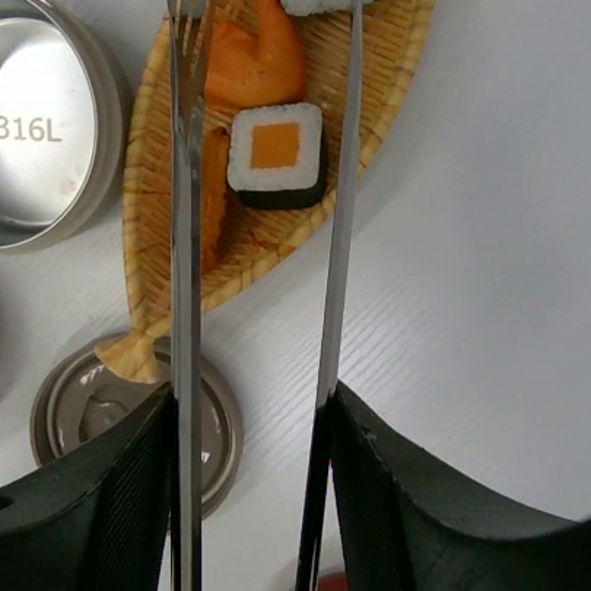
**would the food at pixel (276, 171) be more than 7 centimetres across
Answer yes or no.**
No.

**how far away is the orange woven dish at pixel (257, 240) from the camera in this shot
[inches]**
About 10.6 inches.

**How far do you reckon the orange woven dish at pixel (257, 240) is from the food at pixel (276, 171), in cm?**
About 3.8 centimetres.

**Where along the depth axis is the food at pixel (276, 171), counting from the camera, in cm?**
About 24.3 centimetres.

